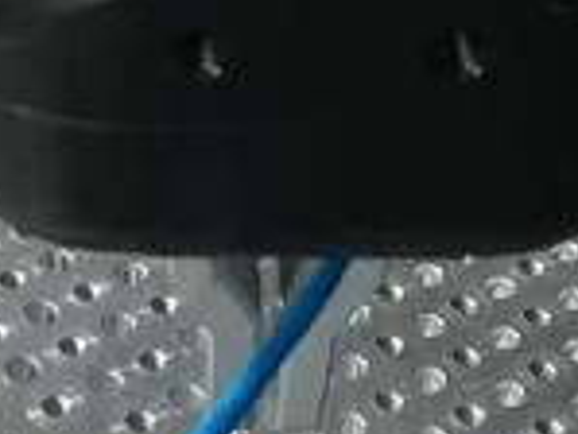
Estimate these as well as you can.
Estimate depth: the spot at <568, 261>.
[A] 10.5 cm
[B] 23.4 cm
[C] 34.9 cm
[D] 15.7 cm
C
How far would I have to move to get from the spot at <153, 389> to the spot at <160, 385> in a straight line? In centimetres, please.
0.2 cm.
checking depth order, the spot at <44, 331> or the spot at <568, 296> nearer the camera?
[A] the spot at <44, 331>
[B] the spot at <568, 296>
A
